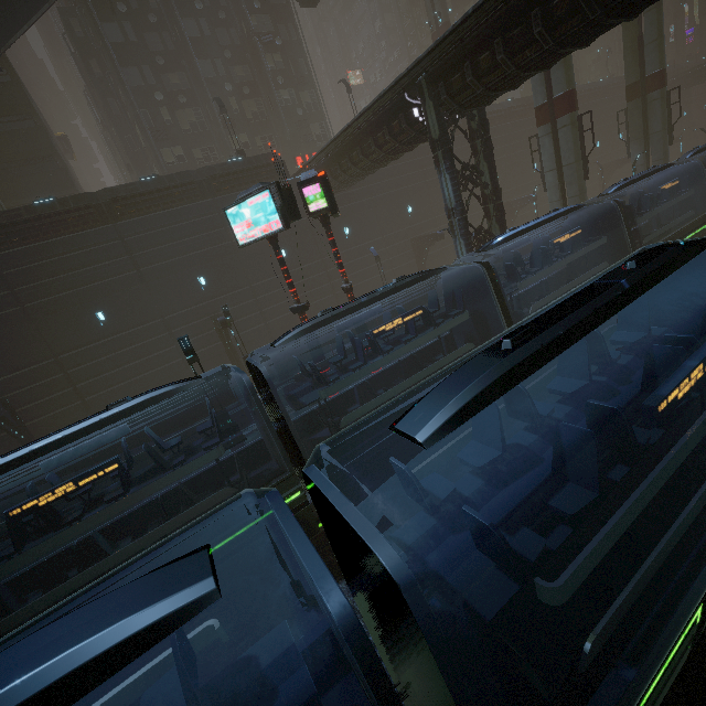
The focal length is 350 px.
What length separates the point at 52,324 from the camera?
20141 millimetres

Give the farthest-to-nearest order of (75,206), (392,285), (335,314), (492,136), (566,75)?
(492,136) > (75,206) > (566,75) > (392,285) > (335,314)

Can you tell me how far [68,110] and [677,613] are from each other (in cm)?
10968

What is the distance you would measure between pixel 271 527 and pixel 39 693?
713 centimetres

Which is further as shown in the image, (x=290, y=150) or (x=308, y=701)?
(x=290, y=150)

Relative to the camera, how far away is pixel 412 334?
10.9 meters

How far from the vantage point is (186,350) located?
12328 mm

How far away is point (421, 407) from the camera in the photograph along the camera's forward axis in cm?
362

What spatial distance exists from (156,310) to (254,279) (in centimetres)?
664

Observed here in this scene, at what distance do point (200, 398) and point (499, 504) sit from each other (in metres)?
23.5

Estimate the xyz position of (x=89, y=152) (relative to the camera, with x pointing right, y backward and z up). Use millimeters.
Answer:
(-57622, -77312, 43851)

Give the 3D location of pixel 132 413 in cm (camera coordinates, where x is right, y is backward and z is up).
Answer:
(-493, -790, -135)

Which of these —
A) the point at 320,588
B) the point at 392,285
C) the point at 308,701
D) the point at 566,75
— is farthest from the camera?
the point at 566,75

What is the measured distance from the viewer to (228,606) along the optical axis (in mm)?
9609

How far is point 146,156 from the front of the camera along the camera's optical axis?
3288cm

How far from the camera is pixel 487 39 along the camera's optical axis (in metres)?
11.9

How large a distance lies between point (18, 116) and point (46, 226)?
15.6 m

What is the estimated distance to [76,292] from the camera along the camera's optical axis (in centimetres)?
2033

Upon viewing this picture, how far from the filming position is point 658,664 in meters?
3.80

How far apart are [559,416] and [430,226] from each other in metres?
29.3

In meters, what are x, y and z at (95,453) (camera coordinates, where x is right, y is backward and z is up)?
(-15.35, -21.03, -6.01)

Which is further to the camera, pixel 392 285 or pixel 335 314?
pixel 392 285

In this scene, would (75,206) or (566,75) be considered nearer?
(566,75)
